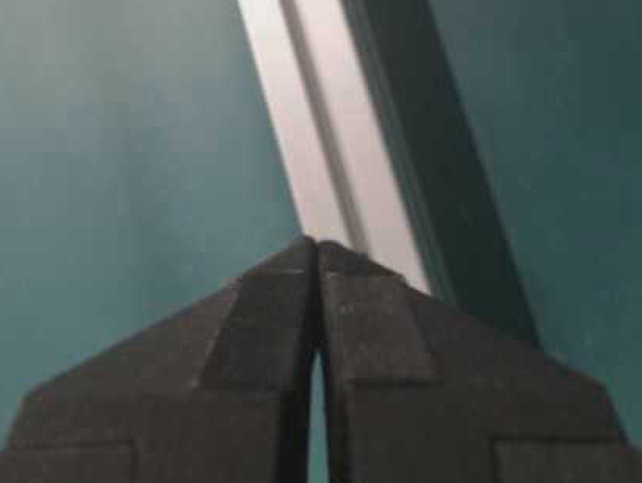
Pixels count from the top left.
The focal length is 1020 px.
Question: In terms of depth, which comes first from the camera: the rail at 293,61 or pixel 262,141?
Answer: That would be the rail at 293,61.

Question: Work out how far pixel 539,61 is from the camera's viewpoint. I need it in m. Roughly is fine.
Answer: Depth: 0.32 m.

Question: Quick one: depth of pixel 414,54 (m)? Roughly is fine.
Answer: It's roughly 0.33 m from the lens.

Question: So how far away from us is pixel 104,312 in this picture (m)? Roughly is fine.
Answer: Roughly 0.34 m.

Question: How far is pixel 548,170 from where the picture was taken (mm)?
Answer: That's 314 mm.

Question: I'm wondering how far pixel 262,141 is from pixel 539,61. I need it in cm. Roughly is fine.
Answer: approx 9 cm

